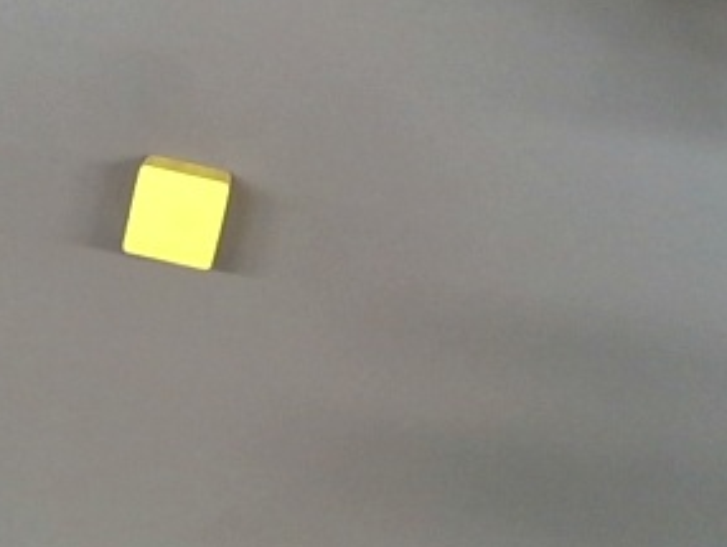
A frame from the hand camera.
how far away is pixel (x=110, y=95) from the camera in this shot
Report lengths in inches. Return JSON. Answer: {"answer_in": 21.4}
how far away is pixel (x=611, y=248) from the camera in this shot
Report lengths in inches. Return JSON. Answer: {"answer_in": 23.6}
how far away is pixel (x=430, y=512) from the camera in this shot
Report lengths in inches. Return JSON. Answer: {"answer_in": 24.7}
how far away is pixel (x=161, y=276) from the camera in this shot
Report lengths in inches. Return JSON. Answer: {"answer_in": 22.5}
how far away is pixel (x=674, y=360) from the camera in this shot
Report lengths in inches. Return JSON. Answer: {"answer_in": 24.4}
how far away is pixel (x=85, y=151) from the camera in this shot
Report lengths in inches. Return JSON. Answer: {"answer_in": 21.6}
